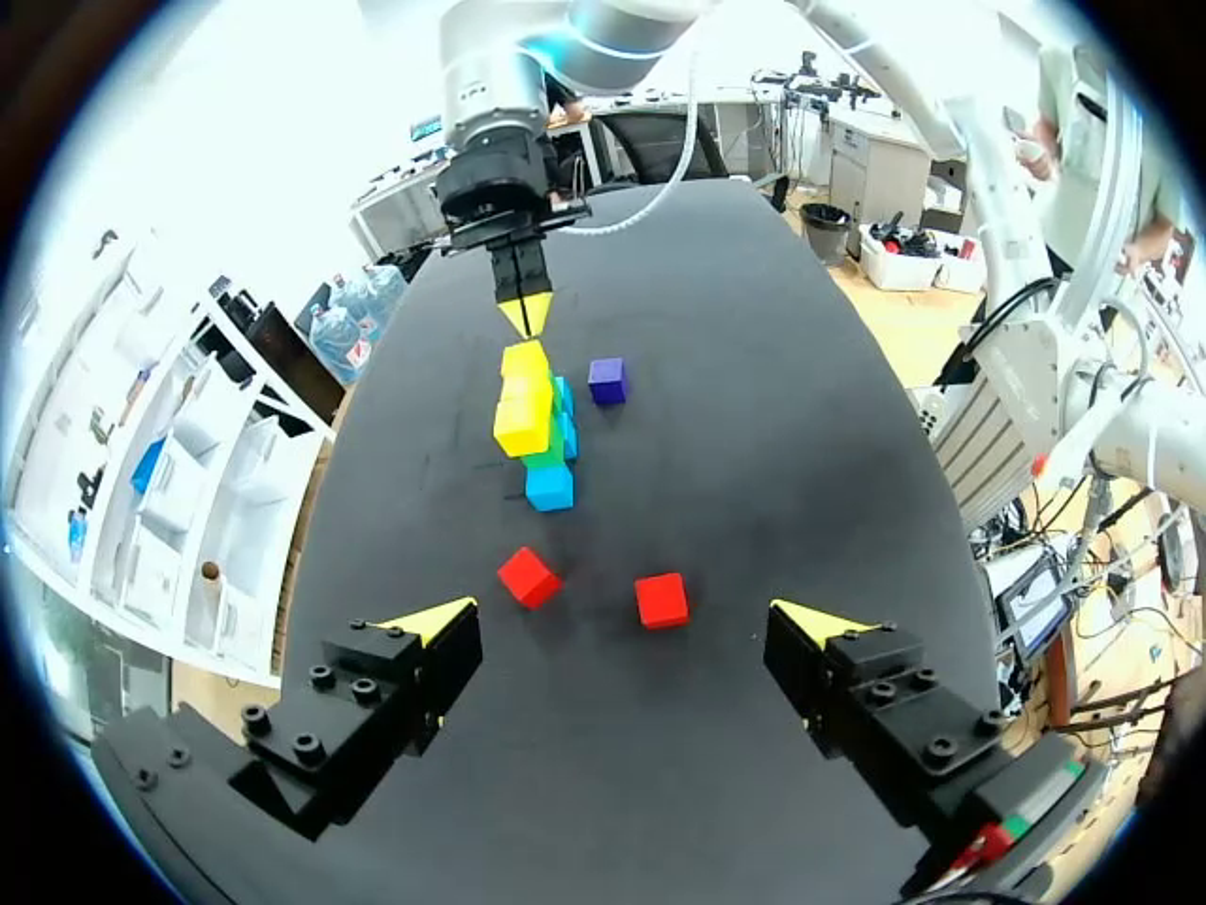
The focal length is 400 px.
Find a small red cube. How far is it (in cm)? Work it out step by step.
Pixel: (660, 594)
Endpoints: (640, 606), (684, 597)
Size in the image = sqrt((684 - 640)^2 + (606 - 597)^2) = 45 px
Physical size ≈ 2.9 cm
Distance = focal length * physical size / size in the image = 400 * 2.9 / 45 = 25.8 cm
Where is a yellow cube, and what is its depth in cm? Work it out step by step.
Pixel: (521, 419)
Endpoints: (521, 394), (521, 457)
Size in the image = 457 - 394 = 63 px
Physical size ≈ 4.4 cm
Distance = focal length * physical size / size in the image = 400 * 4.4 / 63 = 27.9 cm
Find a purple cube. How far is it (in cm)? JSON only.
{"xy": [609, 381], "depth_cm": 35.1}
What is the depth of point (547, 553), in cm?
30.7
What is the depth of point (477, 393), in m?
0.421
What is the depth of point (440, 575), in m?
0.310
